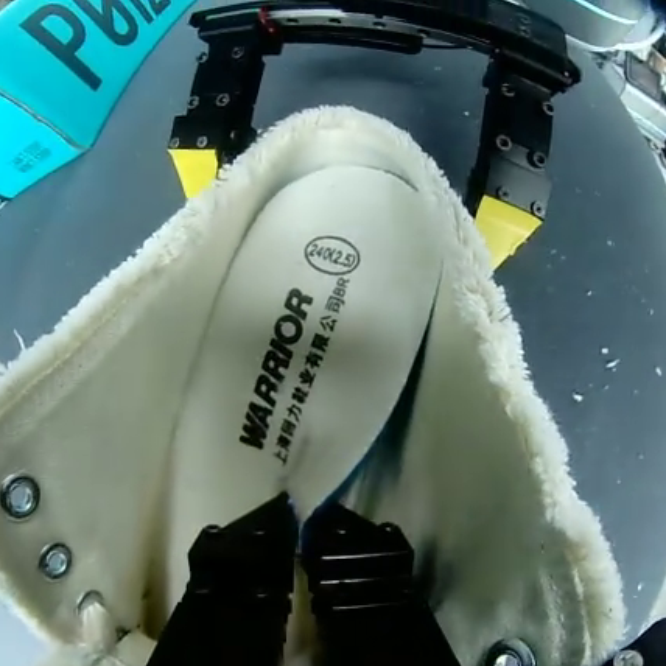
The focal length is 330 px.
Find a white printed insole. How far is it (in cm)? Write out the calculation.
Position in the image: (325, 301)
Endpoints: (199, 355), (384, 426)
Apparent size = √((384 - 199)² + (426 - 355)²) = 198 px
Actual size ≈ 5.9 cm
Distance from the camera = focal length · actual size / apparent size = 330 · 5.9 / 198 = 9.8 cm
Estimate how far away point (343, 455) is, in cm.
9.4
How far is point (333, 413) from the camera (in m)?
0.09
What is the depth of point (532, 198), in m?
0.07
